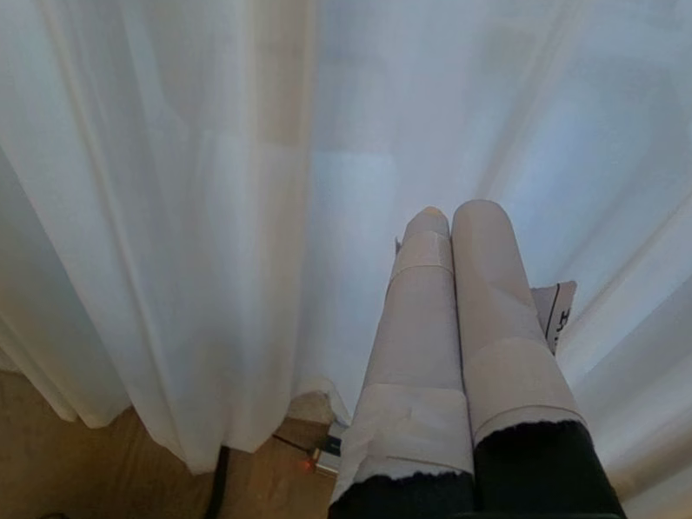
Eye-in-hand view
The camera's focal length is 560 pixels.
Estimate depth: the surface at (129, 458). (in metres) 1.095m
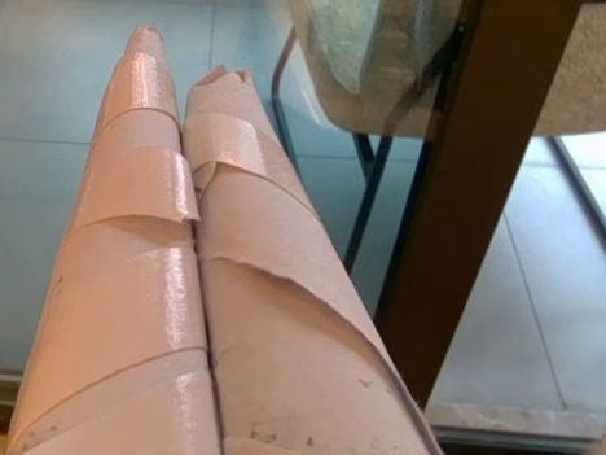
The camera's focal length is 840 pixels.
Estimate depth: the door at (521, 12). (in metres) 0.761m
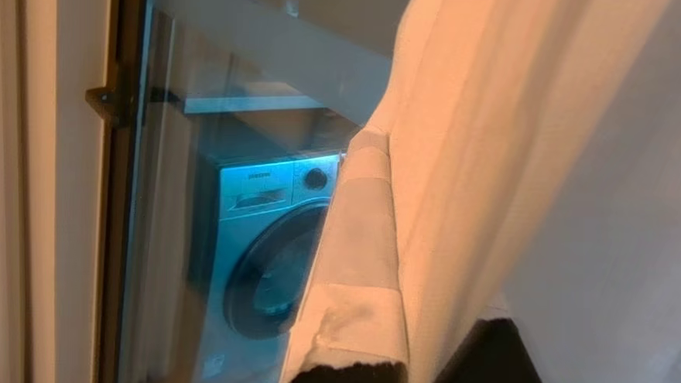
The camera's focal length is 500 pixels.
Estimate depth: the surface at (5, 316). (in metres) 1.115m
